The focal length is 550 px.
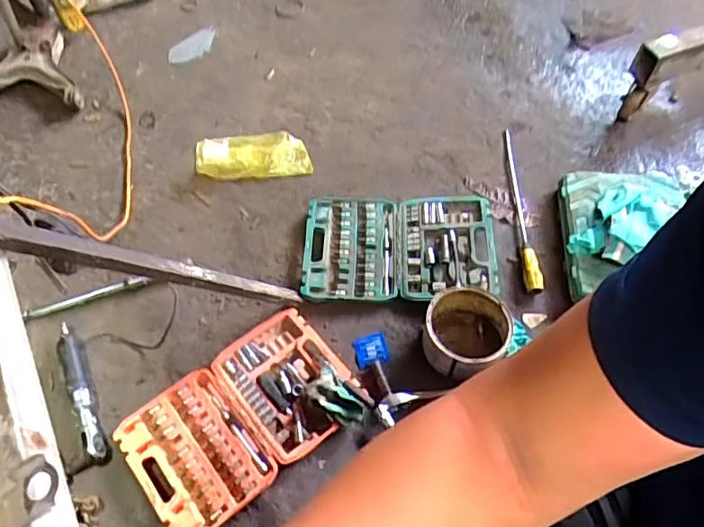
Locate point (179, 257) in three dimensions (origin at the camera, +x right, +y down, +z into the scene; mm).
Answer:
(-367, -12, 1169)

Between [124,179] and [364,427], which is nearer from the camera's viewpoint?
[364,427]

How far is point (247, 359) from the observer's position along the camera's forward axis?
1.029m

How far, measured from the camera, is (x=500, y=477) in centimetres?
32.8

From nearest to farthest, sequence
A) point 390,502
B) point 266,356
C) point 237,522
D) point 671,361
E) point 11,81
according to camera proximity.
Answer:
point 671,361 → point 390,502 → point 237,522 → point 266,356 → point 11,81

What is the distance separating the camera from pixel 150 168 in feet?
4.182

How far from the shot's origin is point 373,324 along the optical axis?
3.581 feet

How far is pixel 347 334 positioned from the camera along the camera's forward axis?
3.578 feet

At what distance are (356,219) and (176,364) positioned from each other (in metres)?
0.468

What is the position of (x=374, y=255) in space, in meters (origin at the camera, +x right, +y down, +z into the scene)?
(0.046, -0.016, 1.157)

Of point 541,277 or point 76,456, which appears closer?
point 76,456

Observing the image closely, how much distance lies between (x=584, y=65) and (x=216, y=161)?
971 mm

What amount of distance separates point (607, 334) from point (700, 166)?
119.0 centimetres

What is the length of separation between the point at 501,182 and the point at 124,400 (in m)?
0.921

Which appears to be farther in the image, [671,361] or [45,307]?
[45,307]

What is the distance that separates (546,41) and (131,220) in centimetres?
116.2

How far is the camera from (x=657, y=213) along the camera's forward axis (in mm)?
1070

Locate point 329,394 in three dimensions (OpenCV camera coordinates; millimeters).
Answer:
(-40, 228, 959)

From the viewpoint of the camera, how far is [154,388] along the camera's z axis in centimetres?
103.4

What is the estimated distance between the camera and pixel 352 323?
108.6cm

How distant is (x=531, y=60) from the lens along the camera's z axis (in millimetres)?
1474

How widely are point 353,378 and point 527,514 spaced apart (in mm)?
689

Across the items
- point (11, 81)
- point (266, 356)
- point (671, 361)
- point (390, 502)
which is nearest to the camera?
point (671, 361)
